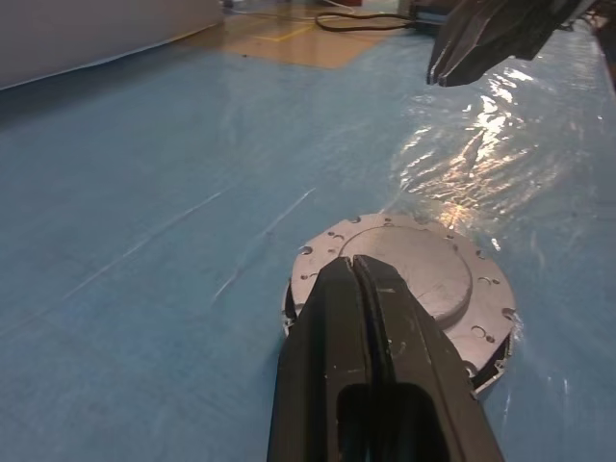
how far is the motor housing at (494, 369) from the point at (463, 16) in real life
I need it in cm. 14.6 centimeters
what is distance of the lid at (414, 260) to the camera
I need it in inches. 6.1 inches
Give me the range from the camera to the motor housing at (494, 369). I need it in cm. 13.4 centimeters
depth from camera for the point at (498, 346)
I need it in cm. 13.3 centimeters
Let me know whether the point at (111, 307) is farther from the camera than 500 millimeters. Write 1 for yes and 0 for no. 0
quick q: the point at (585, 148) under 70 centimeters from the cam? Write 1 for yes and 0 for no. 1
